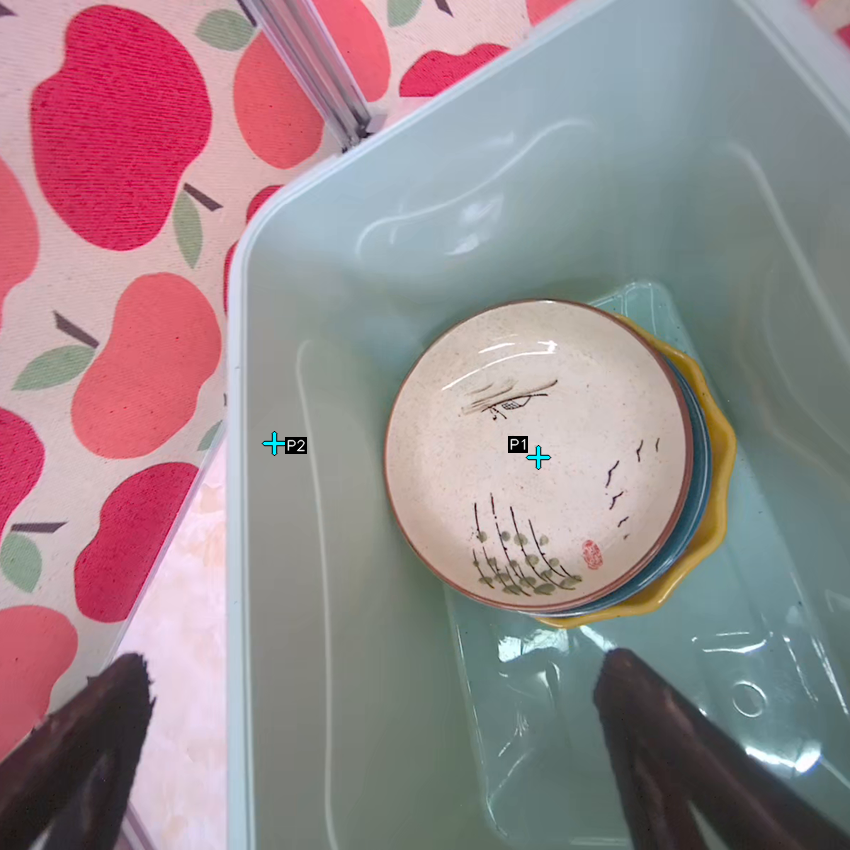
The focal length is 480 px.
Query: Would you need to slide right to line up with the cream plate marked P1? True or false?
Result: True
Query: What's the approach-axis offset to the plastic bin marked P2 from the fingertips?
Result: 5.7 in
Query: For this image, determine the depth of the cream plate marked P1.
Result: 11.9 in
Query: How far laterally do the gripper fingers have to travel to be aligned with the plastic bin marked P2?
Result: Left 1.8 in
